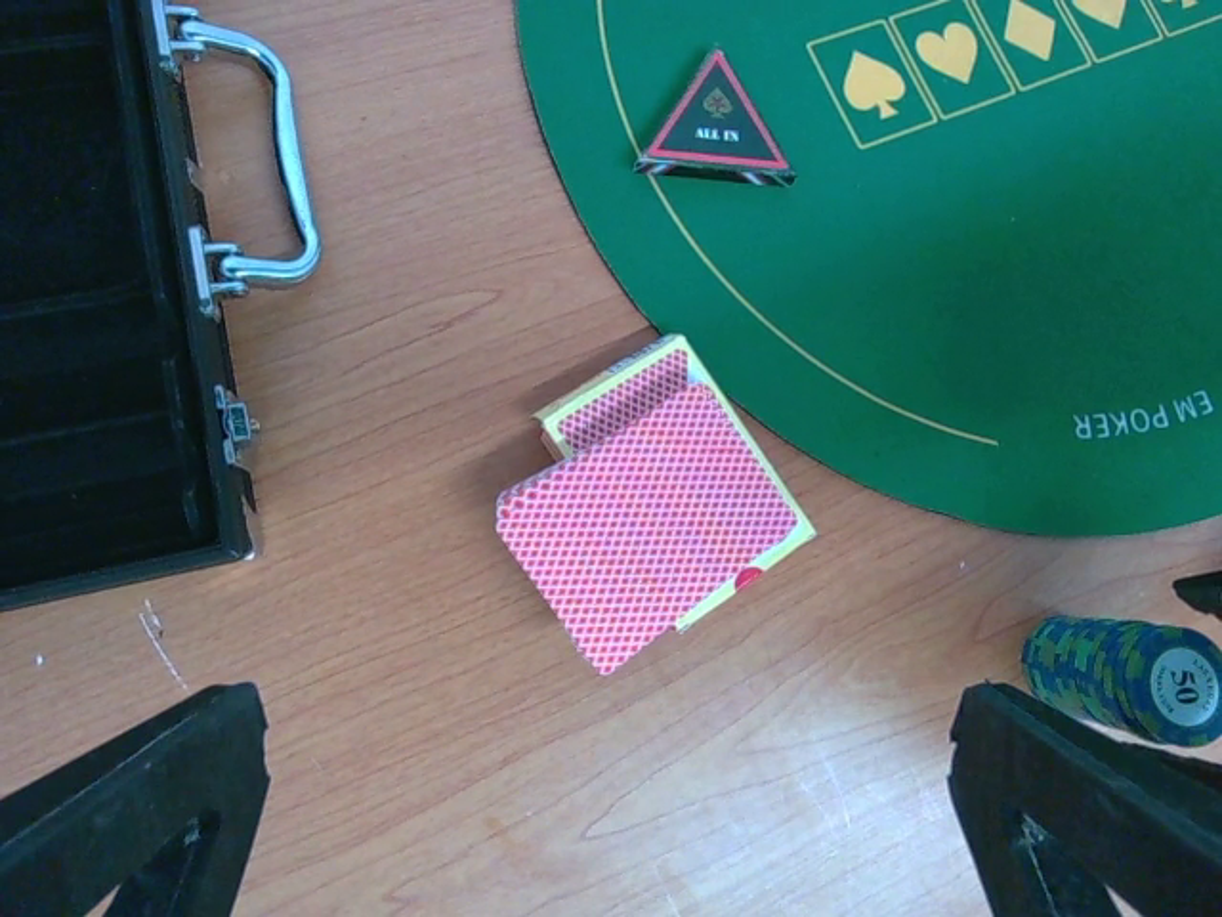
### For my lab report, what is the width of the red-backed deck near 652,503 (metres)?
roughly 0.090 metres

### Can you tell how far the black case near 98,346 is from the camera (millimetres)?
Depth: 254 millimetres.

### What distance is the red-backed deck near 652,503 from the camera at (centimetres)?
25.9 centimetres, roughly.

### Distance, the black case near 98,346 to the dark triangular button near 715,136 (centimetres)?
Best guess: 24.6 centimetres.

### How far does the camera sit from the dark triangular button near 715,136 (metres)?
The dark triangular button near 715,136 sits about 0.310 metres away.

